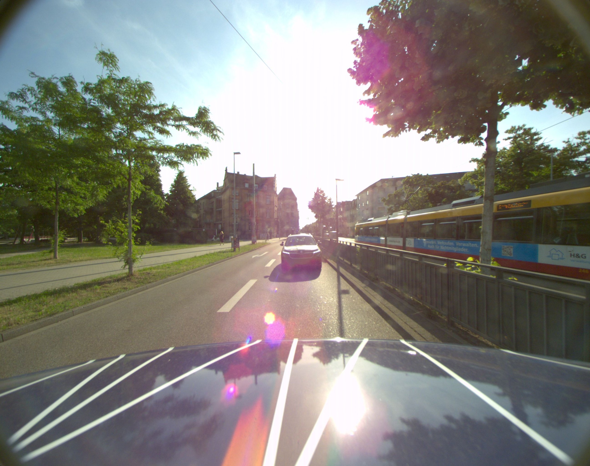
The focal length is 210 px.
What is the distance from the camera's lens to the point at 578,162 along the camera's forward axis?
18519 millimetres

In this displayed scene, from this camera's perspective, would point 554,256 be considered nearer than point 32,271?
Yes

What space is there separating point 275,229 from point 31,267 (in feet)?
158

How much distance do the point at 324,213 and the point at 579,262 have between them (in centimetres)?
1638

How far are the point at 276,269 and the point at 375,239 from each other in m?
15.6

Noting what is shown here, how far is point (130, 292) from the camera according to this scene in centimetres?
592

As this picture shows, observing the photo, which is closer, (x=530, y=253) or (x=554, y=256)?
(x=554, y=256)

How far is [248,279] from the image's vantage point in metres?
7.82

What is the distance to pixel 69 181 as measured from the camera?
5981 millimetres

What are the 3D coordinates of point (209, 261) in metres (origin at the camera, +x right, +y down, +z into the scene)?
(-5.10, 1.53, 12.18)

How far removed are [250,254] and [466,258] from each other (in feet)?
47.2

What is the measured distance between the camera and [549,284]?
709 cm

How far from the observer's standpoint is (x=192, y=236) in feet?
90.8

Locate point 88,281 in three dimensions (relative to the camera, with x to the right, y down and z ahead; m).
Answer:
(-7.05, 1.58, 7.05)

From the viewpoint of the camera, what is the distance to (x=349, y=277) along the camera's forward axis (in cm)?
716

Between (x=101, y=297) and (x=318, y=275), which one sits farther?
(x=318, y=275)

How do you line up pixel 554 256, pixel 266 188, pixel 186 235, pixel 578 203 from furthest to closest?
pixel 266 188
pixel 186 235
pixel 554 256
pixel 578 203

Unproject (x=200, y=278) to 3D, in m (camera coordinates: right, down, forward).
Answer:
(-3.81, 1.74, 8.28)

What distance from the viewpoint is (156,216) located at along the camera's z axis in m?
27.8

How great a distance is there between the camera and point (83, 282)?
6994mm

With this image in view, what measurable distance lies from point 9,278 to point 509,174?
34273 mm

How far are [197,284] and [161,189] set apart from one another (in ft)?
93.2

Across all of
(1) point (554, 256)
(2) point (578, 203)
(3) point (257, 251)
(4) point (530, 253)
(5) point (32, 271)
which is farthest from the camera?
(3) point (257, 251)
